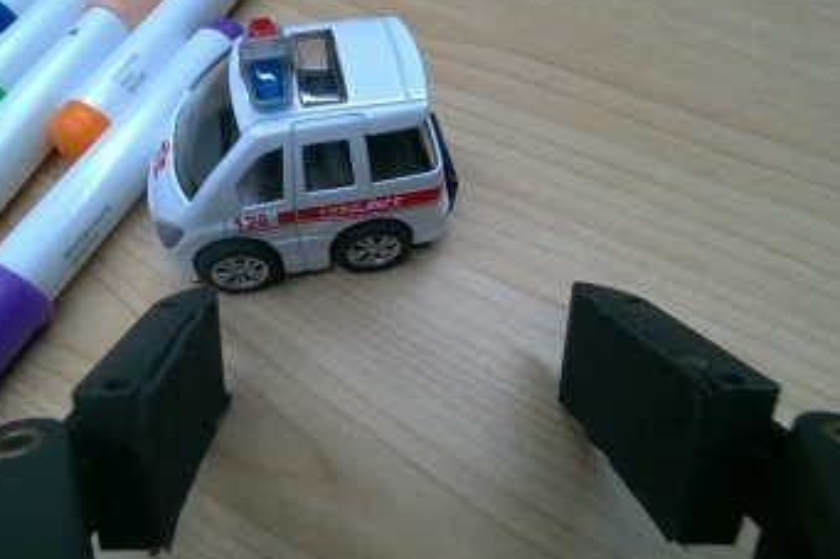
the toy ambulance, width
0.055 metres.
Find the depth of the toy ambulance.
0.091 metres.
